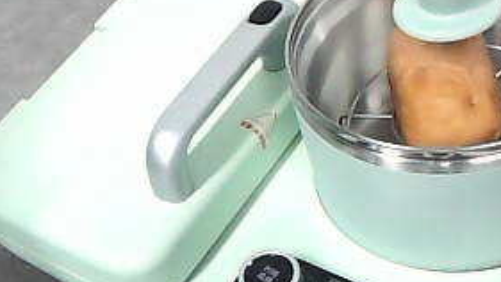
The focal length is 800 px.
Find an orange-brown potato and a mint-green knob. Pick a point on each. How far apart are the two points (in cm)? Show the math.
Orange-brown potato: at (448, 99), depth: about 37.5 cm
Mint-green knob: at (453, 0), depth: about 35.2 cm
Difference across the image: about 3.9 cm
Depth difference = 37.5 - 35.2 = 2.3 cm
Total distance = sqrt(difference across the image^2 + depth difference^2) = sqrt(3.9^2 + 2.3^2) = 4.5 cm
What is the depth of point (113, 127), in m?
0.49
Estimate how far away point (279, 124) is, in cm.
47.3
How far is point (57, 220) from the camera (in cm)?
46.2
